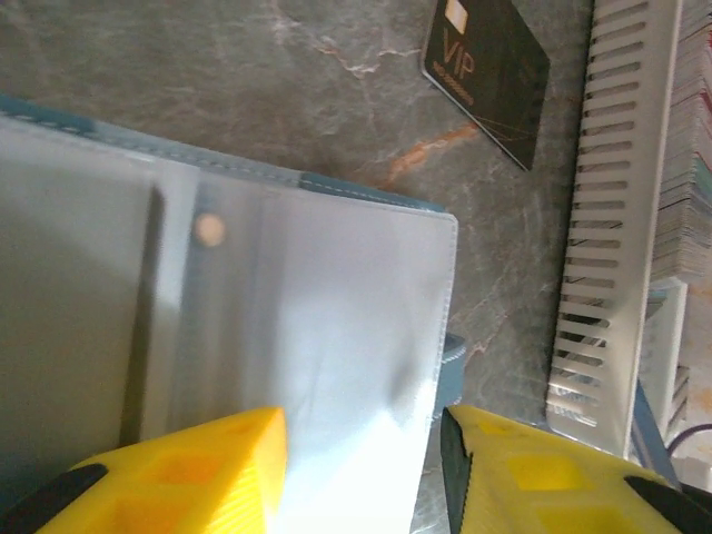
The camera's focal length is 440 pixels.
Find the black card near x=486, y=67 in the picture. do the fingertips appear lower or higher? lower
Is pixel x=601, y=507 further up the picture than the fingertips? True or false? false
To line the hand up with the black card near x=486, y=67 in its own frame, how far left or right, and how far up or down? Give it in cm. right: 4.8 cm / up: 6.9 cm
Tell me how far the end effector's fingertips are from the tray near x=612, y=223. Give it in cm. 18.3 cm
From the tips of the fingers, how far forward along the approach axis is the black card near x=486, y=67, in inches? 4.4 in
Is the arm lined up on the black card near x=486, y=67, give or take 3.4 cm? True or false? false
